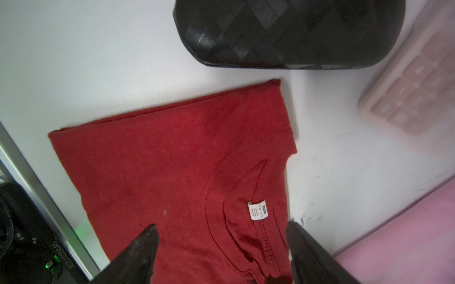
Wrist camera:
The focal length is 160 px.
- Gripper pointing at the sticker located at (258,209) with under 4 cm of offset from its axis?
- No
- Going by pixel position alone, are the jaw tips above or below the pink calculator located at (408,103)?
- In the frame, the jaw tips are below the pink calculator located at (408,103).
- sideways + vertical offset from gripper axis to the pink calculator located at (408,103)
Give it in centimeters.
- To line the gripper up with the pink calculator located at (408,103) in its own frame, it should move 16.8 cm right and 5.1 cm up.
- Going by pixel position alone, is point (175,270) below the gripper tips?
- Yes.
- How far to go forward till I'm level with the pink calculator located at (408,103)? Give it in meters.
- Approx. 0.082 m.
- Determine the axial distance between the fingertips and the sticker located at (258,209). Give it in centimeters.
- About 6.7 cm, forward only.
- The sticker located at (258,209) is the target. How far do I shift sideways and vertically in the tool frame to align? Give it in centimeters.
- To center the sticker located at (258,209) on the tool axis, the gripper moves 3.8 cm right and 6.1 cm down.
